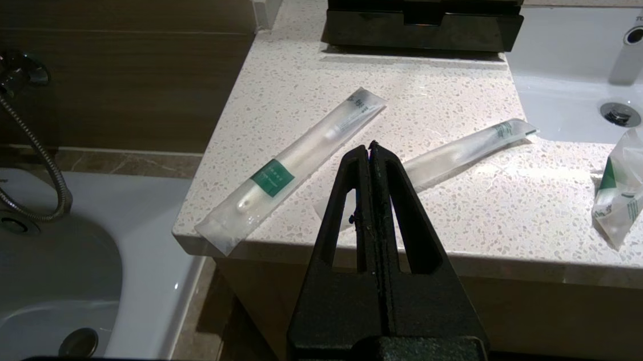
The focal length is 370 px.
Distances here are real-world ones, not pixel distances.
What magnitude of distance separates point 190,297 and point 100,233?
8.72 inches

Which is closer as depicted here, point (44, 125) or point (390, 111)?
point (390, 111)

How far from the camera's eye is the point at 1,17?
1.711 feet

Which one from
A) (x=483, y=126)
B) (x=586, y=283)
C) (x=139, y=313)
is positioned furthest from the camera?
(x=139, y=313)

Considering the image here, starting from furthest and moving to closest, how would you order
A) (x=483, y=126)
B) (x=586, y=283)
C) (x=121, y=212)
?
(x=121, y=212) → (x=483, y=126) → (x=586, y=283)

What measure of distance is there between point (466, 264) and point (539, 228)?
0.214 ft

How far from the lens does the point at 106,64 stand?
0.562m

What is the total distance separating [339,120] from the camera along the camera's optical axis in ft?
1.183

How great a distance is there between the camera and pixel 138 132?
26.46 inches

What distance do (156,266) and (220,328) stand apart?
0.442ft

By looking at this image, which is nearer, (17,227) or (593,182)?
(593,182)

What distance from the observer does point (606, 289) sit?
0.295 m

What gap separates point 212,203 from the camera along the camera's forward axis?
1.060ft

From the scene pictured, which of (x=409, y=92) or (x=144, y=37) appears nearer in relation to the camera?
(x=409, y=92)

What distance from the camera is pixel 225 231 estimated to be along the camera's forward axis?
0.304 metres

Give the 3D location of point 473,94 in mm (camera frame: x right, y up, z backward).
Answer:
(162, 93, -390)

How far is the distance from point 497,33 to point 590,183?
19.3 centimetres

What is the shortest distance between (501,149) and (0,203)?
0.780m

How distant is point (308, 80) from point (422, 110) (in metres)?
0.131

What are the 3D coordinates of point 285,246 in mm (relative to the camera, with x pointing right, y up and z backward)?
(-29, -53, -300)

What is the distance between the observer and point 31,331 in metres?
0.737

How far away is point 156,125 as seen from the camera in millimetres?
650

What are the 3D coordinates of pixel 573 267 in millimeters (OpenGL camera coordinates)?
(190, -66, -271)
